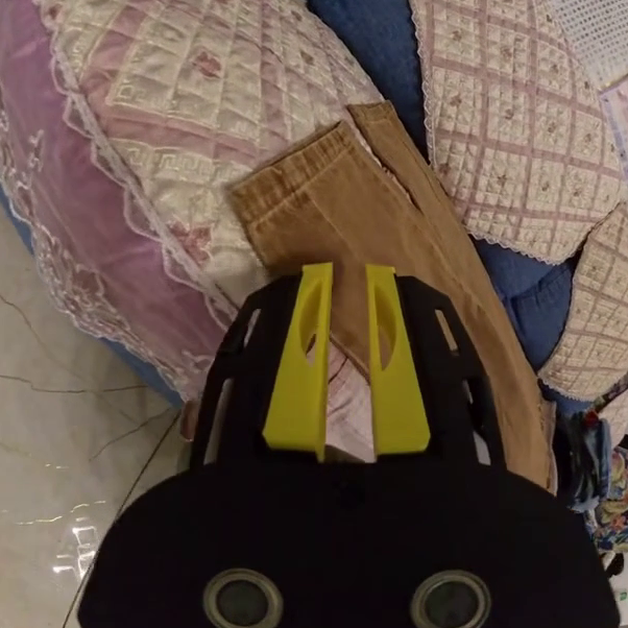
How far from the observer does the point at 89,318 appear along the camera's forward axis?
369 mm

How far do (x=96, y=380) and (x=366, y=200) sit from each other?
104.4 cm

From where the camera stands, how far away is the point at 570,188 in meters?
0.888

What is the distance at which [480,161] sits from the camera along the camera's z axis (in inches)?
34.31

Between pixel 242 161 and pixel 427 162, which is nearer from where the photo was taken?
pixel 242 161

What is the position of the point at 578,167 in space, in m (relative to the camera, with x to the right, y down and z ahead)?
(1.150, -0.601, 0.829)

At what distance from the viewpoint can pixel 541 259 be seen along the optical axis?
3.541ft

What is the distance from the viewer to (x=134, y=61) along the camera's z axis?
0.224m

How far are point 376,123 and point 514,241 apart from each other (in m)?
0.803

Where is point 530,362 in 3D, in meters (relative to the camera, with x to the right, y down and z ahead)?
(1.304, 0.346, 1.489)

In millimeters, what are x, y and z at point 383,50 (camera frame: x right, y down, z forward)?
(213, -882, 711)

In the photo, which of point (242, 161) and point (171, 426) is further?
point (171, 426)

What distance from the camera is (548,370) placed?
1430mm

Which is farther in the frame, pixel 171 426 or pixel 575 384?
pixel 575 384

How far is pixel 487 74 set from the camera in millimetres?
701

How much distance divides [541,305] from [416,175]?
1116 millimetres

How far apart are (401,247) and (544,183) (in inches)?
37.60

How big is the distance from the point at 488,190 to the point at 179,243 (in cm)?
111.5

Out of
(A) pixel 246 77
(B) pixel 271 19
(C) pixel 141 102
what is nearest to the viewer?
(C) pixel 141 102

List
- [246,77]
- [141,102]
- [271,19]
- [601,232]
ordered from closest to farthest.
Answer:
[141,102] → [246,77] → [271,19] → [601,232]

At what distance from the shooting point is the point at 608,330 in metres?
1.254

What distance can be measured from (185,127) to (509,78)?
1.175m

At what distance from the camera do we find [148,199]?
0.256m
